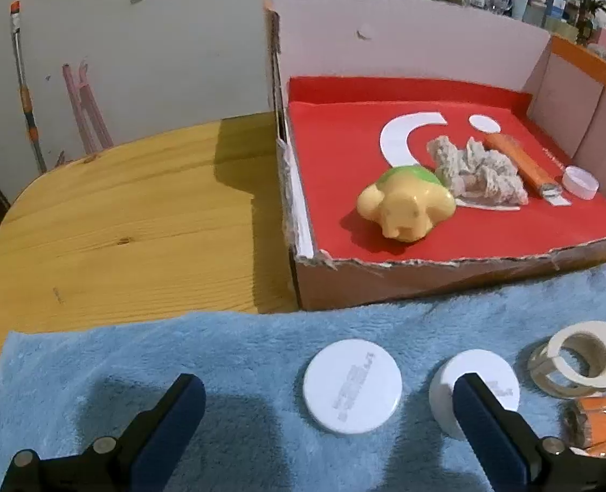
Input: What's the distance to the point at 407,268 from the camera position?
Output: Around 11.7 cm
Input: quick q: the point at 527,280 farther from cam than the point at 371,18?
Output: No
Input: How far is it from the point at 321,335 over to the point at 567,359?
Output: Around 12.7 cm
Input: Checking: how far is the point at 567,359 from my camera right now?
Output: Around 11.9 cm
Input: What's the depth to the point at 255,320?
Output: Around 13.7 cm
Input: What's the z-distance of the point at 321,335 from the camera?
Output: Around 13.5 cm
